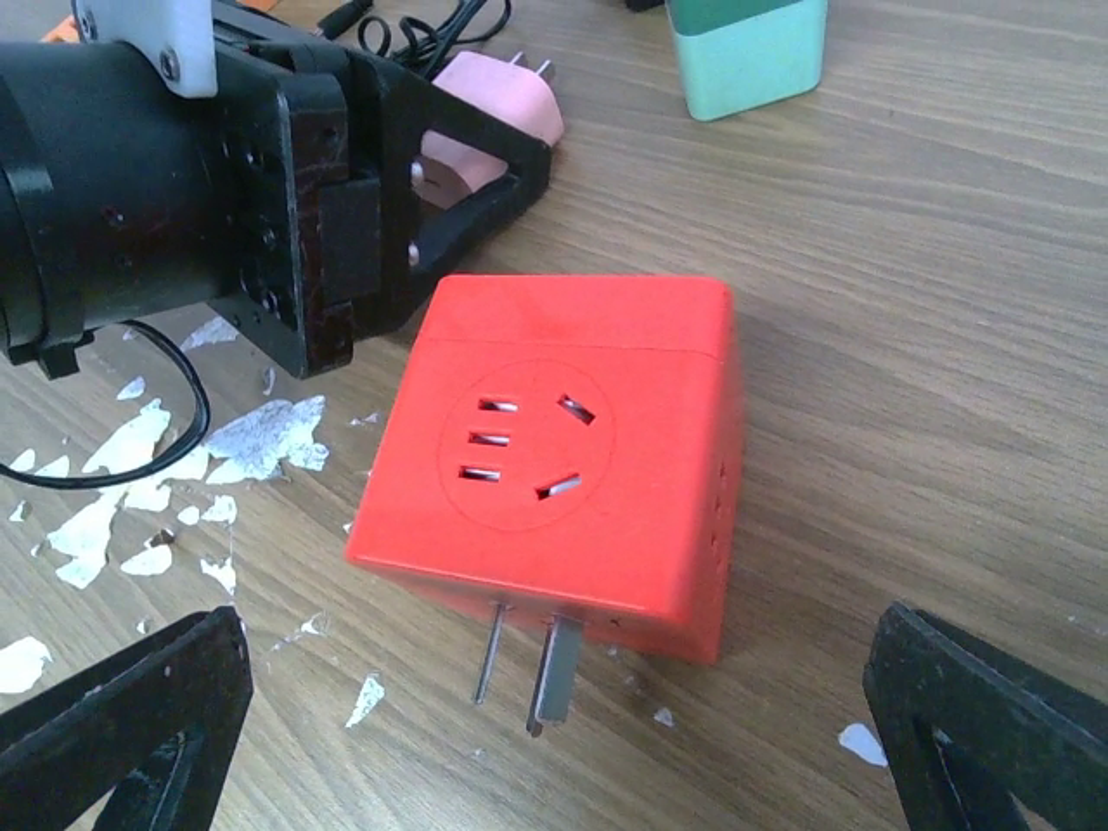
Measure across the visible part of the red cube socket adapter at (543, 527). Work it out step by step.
True span ≈ 8.0 cm
Opposite edges: (543, 276), (543, 724)
Span in the image = 724 − 276 = 448 px
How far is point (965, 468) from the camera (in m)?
0.147
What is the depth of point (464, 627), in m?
0.164
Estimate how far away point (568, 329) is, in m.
0.120
